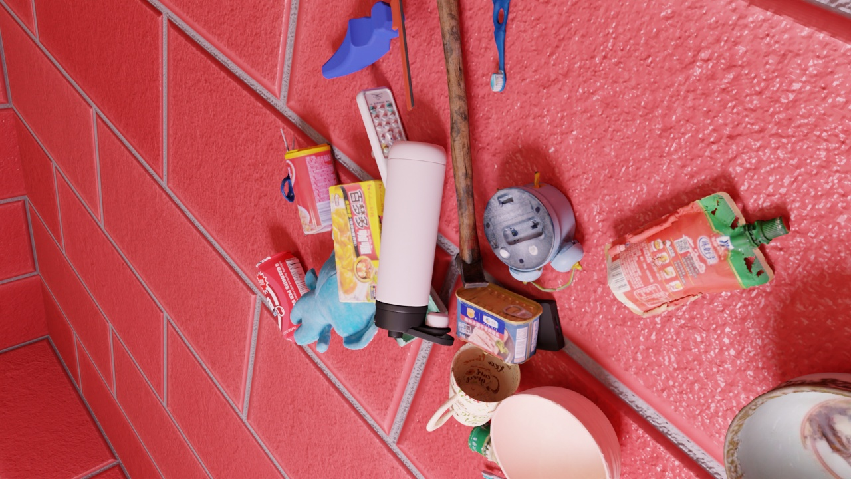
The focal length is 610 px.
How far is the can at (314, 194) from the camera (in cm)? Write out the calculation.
Edges: (306, 148), (323, 232)
Actual size ≈ 12.5 cm
Apparent size = √((323 − 306)² + (232 − 148)²) = 86 px
Depth = focal length × actual size ÷ apparent size = 610 × 12.5 ÷ 86 = 88.7 cm
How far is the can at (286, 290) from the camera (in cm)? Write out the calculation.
Edges: (262, 259), (293, 339)
Actual size ≈ 14.3 cm
Apparent size = √((293 − 262)² + (339 − 259)²) = 86 px
Depth = focal length × actual size ÷ apparent size = 610 × 14.3 ÷ 86 = 101.4 cm
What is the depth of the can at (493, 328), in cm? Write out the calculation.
Edges: (456, 322), (539, 322)
Actual size ≈ 9.4 cm
Apparent size = 539 − 456 = 83 px
Depth = focal length × actual size ÷ apparent size = 610 × 9.4 ÷ 83 = 69.1 cm
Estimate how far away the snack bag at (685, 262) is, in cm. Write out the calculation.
Edges: (607, 278), (787, 227)
Actual size ≈ 16.2 cm
Apparent size = √((787 − 607)² + (278 − 227)²) = 187 px
Depth = focal length × actual size ÷ apparent size = 610 × 16.2 ÷ 187 = 52.8 cm
